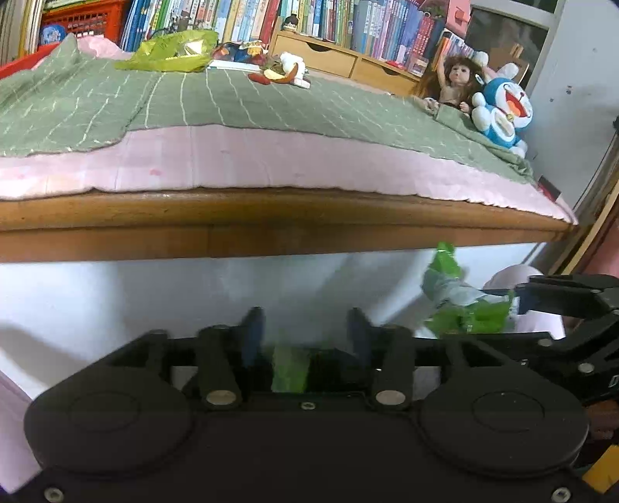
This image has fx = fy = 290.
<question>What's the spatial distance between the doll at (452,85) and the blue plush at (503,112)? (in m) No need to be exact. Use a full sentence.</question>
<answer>The straight-line distance between the doll at (452,85) and the blue plush at (503,112) is 0.18 meters.</answer>
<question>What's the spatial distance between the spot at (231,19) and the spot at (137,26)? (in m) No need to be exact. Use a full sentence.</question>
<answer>The straight-line distance between the spot at (231,19) and the spot at (137,26) is 0.23 meters.</answer>
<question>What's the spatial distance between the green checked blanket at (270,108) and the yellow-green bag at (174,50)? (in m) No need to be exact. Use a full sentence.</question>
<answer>The straight-line distance between the green checked blanket at (270,108) and the yellow-green bag at (174,50) is 0.21 meters.</answer>
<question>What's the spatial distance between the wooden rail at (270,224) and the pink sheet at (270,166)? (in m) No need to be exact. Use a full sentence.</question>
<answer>The straight-line distance between the wooden rail at (270,224) and the pink sheet at (270,166) is 0.04 meters.</answer>
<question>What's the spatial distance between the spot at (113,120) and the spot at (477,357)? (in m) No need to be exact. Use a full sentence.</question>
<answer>The straight-line distance between the spot at (113,120) and the spot at (477,357) is 0.25 meters.</answer>
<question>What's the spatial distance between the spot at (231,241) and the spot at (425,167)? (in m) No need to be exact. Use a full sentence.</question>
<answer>The straight-line distance between the spot at (231,241) and the spot at (425,167) is 0.21 meters.</answer>
